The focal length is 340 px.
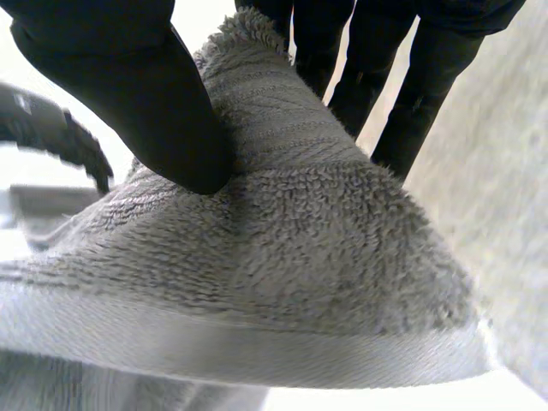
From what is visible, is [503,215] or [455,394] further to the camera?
[503,215]

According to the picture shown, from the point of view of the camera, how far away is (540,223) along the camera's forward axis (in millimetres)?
554

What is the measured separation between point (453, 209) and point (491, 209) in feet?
0.212

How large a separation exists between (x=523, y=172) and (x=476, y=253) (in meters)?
0.163

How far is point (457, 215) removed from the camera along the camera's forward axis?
0.642m

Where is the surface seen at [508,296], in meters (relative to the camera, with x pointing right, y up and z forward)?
(0.418, -0.166, 0.588)

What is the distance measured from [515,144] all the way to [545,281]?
23.4cm

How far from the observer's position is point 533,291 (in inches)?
22.16

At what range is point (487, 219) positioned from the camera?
1.993 ft

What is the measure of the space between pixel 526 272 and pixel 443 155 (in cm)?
24.9

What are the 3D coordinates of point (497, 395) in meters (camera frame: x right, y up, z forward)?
(0.350, -0.299, 0.518)

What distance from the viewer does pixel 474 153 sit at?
61.9 centimetres

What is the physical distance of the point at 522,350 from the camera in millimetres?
576

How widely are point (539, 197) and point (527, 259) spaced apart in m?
0.107

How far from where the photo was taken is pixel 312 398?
0.375 meters

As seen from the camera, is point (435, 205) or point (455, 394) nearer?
point (455, 394)

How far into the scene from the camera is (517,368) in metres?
0.581

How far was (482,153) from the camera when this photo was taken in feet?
2.002

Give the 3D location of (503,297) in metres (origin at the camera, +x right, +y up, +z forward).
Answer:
(0.412, -0.169, 0.594)

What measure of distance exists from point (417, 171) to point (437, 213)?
9.4 centimetres
